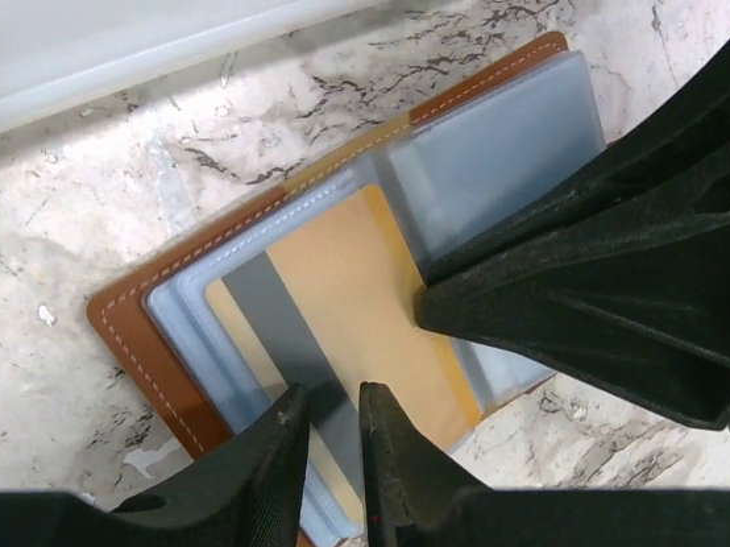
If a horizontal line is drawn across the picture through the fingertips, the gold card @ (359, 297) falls above it.
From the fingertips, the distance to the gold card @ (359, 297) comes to 0.03 m.
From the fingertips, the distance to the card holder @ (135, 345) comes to 0.05 m.
